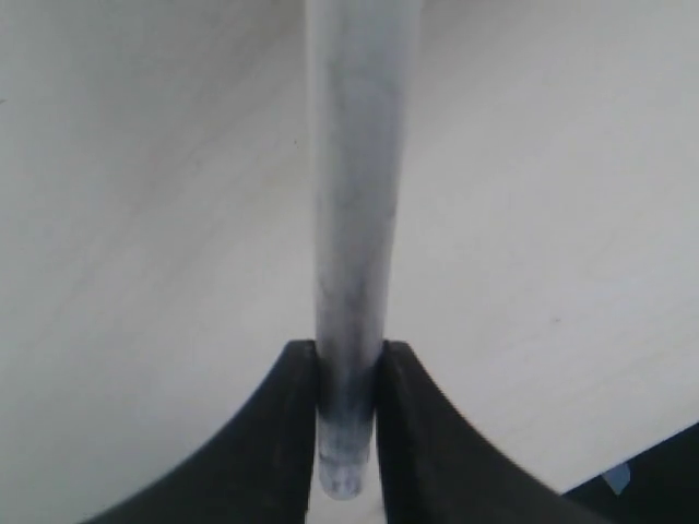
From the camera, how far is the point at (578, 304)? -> 18.3 centimeters
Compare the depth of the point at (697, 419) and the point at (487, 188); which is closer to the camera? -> the point at (487, 188)
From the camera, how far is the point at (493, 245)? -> 17.8 centimeters
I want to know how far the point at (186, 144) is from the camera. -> 17.6 centimeters
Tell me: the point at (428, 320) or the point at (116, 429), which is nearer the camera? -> the point at (428, 320)
